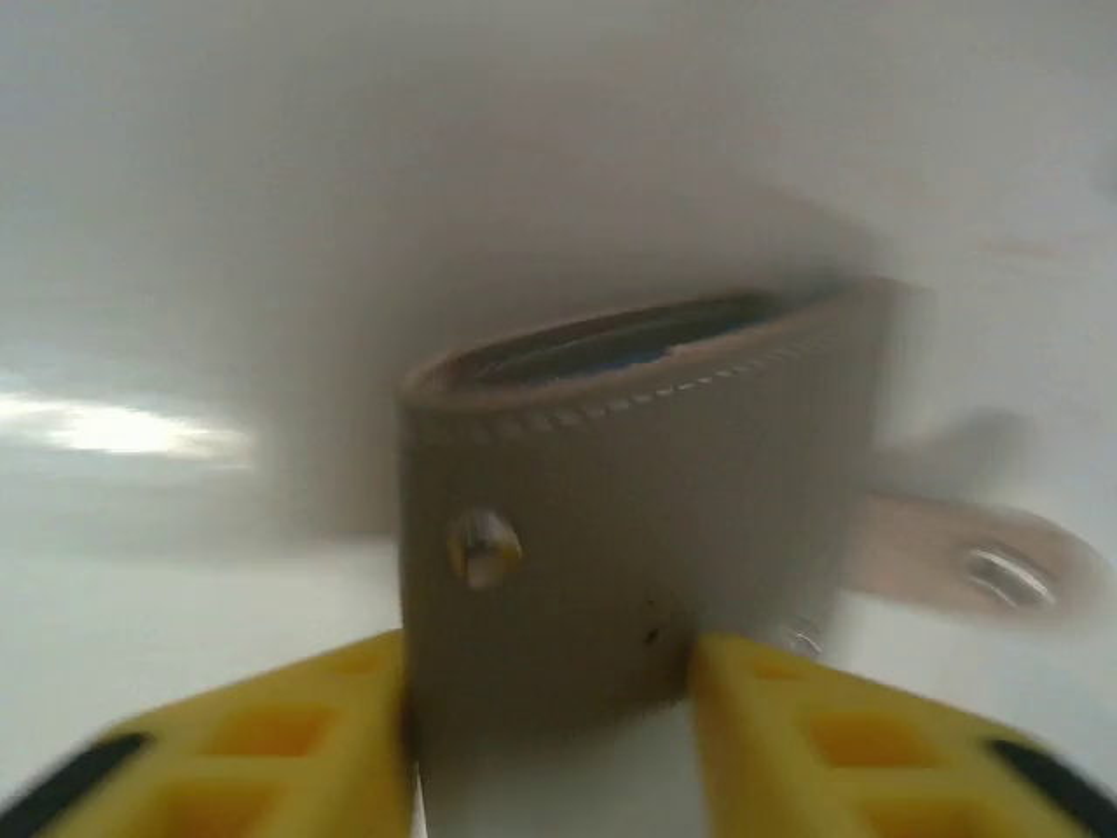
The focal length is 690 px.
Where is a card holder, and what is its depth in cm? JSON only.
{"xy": [629, 507], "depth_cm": 8.2}
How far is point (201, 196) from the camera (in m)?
0.087
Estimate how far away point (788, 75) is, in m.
0.097
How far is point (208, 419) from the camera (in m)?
0.098
